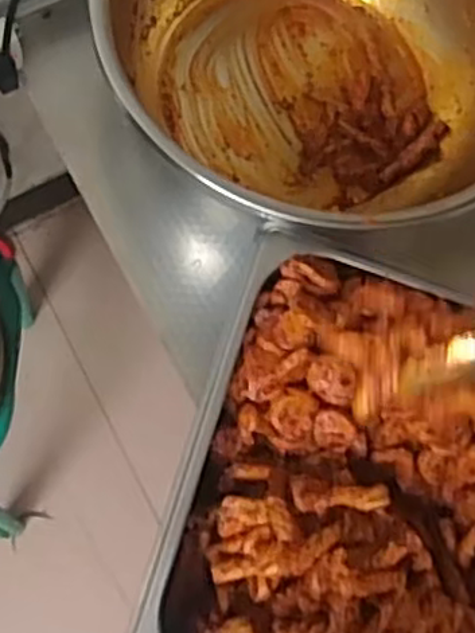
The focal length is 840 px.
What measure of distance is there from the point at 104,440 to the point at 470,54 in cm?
80.8

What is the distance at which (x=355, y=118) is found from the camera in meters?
0.806

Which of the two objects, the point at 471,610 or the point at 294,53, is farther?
the point at 294,53

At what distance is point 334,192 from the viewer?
798mm

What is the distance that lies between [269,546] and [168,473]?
75.8 centimetres

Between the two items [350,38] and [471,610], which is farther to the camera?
[350,38]

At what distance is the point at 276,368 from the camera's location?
0.599m

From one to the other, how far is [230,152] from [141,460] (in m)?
0.662

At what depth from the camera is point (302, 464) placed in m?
0.625

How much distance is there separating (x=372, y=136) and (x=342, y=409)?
1.030 ft

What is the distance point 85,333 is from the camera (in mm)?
1360

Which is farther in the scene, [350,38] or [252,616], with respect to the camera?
[350,38]

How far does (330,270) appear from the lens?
628mm

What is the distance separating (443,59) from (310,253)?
0.307 m

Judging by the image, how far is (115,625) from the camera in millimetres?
1236

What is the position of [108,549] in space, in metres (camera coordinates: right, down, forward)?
(-0.190, 0.323, 1.274)

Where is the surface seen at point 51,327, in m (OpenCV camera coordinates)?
(-0.299, 0.016, 1.351)

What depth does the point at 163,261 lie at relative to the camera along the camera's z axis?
784 millimetres

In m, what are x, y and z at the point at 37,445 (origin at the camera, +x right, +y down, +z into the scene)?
(-0.308, 0.192, 1.313)

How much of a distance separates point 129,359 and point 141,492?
19.7 centimetres

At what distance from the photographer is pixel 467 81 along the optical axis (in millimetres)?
785
